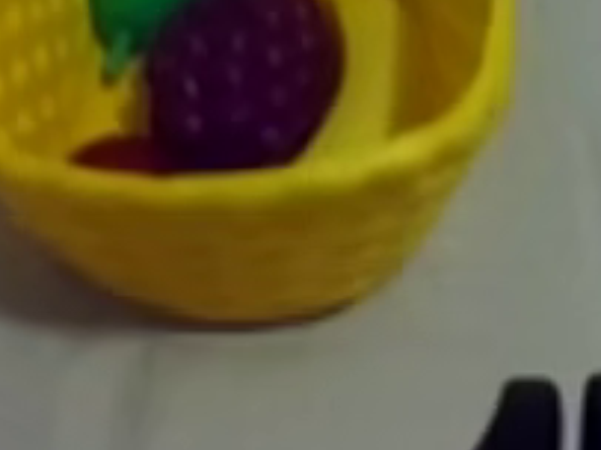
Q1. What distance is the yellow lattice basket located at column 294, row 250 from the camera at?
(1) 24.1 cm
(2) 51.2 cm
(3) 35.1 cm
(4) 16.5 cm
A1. 3

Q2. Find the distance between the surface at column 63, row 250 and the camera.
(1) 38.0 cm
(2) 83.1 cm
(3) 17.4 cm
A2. 1

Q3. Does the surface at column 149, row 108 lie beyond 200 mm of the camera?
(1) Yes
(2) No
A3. 1

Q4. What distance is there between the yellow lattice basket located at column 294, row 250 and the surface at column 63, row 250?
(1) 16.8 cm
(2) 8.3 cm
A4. 2

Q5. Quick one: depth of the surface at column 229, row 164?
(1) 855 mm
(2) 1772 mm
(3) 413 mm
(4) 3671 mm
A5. 3

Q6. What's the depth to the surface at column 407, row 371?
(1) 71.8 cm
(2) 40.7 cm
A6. 2

